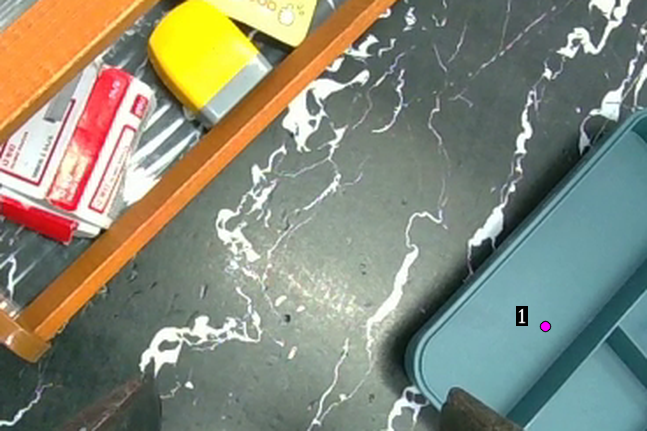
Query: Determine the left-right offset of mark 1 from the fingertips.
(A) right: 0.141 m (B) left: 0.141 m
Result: (A)
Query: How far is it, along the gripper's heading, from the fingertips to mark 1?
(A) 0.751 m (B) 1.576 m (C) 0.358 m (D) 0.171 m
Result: (D)
